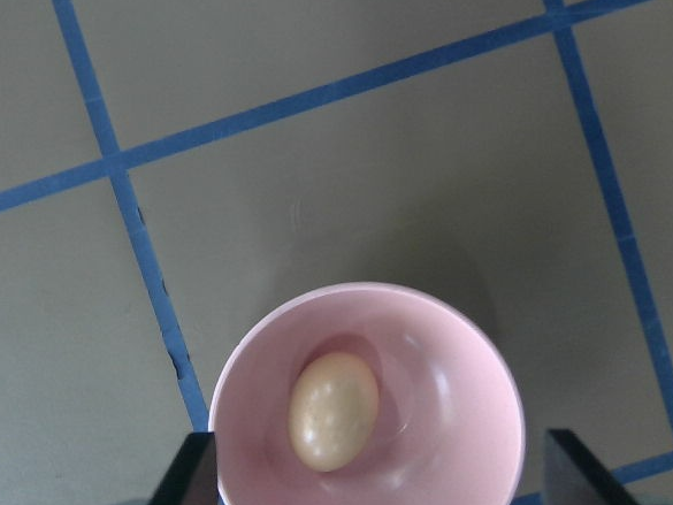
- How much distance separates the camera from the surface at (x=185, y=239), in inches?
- Its depth is about 11.0 inches.
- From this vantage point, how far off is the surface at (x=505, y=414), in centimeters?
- Somewhere near 23.4 centimeters.
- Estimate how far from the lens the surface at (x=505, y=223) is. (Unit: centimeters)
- Around 27.5 centimeters.
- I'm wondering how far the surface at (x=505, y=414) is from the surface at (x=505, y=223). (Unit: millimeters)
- Just about 97 millimeters.
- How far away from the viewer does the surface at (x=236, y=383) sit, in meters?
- Somewhere near 0.235 meters.
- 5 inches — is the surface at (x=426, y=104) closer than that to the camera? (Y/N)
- N
